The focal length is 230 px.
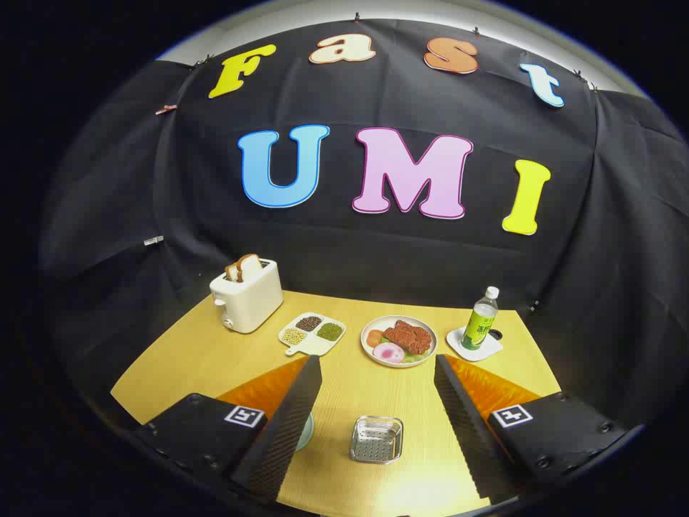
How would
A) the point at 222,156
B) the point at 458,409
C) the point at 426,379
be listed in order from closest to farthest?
the point at 458,409, the point at 426,379, the point at 222,156

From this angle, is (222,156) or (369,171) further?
(222,156)

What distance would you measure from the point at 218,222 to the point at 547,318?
1365 mm

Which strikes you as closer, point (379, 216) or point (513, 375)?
point (513, 375)

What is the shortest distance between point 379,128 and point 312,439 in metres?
0.853

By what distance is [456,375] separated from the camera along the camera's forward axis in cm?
10.1

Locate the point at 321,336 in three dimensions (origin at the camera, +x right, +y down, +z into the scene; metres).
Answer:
(-0.069, 0.239, 0.603)

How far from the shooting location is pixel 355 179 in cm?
64.9

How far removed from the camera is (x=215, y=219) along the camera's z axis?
31.98 inches

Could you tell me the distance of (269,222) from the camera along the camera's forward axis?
2.522 feet

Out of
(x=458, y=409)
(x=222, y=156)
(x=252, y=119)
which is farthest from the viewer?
(x=222, y=156)

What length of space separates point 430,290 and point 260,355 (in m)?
0.589

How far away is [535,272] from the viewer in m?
0.643

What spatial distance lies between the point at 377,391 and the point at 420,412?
0.351 feet

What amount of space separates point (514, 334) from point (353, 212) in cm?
65.0

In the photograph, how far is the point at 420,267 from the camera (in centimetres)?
73.1

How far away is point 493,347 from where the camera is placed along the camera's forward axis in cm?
48.1

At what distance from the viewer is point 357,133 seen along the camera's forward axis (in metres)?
0.585

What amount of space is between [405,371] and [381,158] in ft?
2.104

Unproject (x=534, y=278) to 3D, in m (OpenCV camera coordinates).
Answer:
(0.687, 0.077, 0.653)

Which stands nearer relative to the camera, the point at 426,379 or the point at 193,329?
the point at 426,379

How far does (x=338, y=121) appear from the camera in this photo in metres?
0.578

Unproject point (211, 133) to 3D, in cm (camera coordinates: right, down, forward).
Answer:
(-52.7, -53.4, 65.2)
